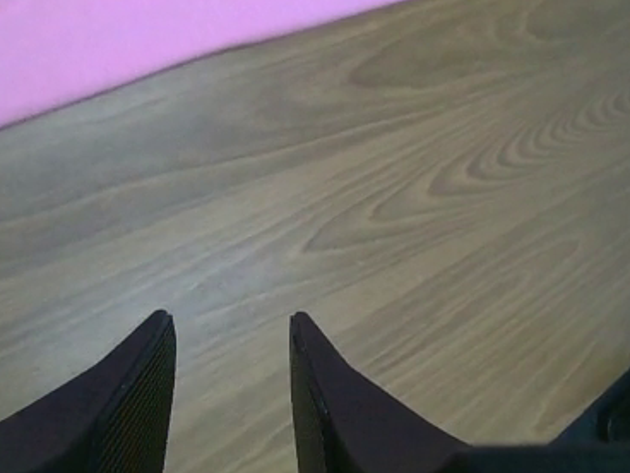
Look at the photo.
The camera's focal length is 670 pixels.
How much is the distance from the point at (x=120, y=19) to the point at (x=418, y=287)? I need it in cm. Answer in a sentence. Taking depth into account, the point at (x=120, y=19) and the point at (x=418, y=287) are 19.9 cm apart.
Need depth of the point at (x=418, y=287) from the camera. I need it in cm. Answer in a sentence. Measured from the camera, the point at (x=418, y=287) is 35.4 cm away.
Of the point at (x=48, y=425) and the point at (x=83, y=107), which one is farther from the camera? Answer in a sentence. As for the point at (x=83, y=107) and the point at (x=48, y=425), the farther away is the point at (x=83, y=107).
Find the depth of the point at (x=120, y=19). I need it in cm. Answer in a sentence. From where the picture was taken, the point at (x=120, y=19) is about 23.9 cm away.
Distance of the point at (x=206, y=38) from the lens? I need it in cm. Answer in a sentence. The camera's distance to the point at (x=206, y=38) comes out to 26.3 cm.
